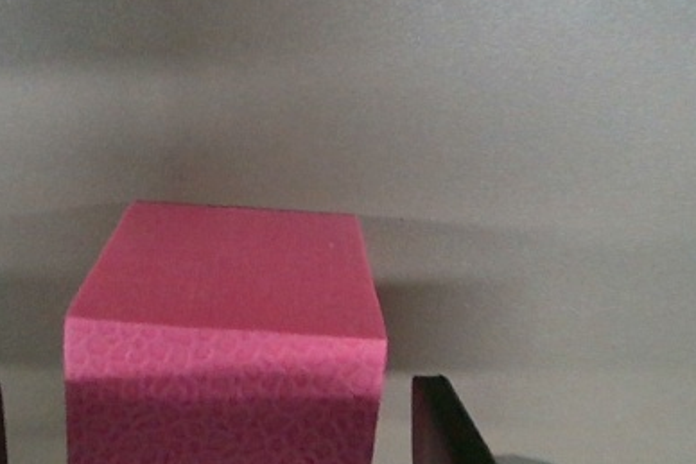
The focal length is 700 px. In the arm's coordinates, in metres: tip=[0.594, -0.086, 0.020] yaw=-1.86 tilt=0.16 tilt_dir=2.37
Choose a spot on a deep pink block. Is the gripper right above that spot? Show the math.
Deep pink block: at (225, 335)
Spot straight below the gripper: (209, 389)
Error right in the image ≈ 0.008 m
Error up in the image ≈ 0.033 m
Image right, in the arm's axes = (cos(yaw), sin(yaw)) = (cos(-1.86), sin(-1.86)) = (-0.285, -0.958)
Image up, in the arm's axes = (-sin(yaw), cos(yaw)) = (0.958, -0.285)
Move = error right × image right + error up × image up = 0.008 × (-0.285, -0.958) + 0.033 × (0.958, -0.285) = (0.029, -0.017) m
Goal = tip + move = (0.594, -0.086) + (0.029, -0.017) = (0.623, -0.103) m
Distance to move = √(0.029² + (-0.017)²) = 0.034 m
Lined up (within 0.02 m)? 0.034 ≥ 0.02, so no
